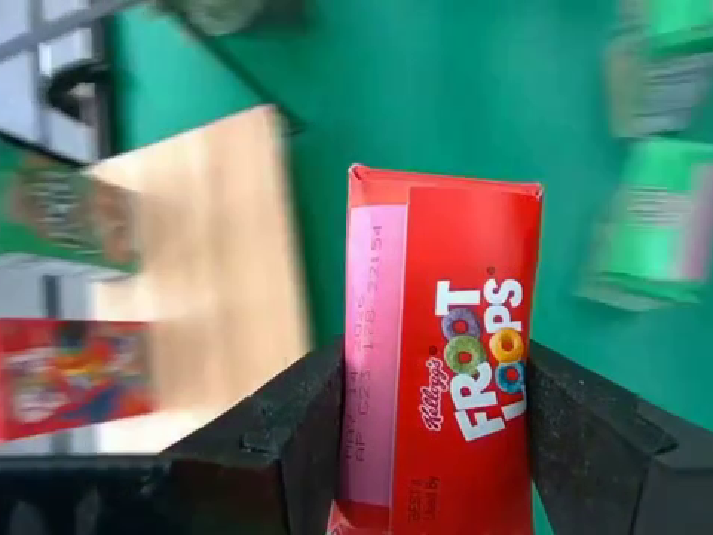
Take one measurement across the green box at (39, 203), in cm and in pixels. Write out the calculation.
Real size ≈ 7.6 cm
Endpoints: (32, 264), (46, 158)
Apparent size = √((46 − 32)² + (264 − 158)²) = 107 px
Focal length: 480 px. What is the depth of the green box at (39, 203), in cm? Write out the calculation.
Distance from the camera = focal length × real size ÷ apparent size = 480 × 7.6 ÷ 107 = 34.1 cm
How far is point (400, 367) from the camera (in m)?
0.09
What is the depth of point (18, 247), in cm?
30.3
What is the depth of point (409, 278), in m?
0.09
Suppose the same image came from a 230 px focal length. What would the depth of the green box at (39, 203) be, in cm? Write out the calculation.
Distance from the camera = focal length × real size ÷ apparent size = 230 × 7.6 ÷ 107 = 16.3 cm
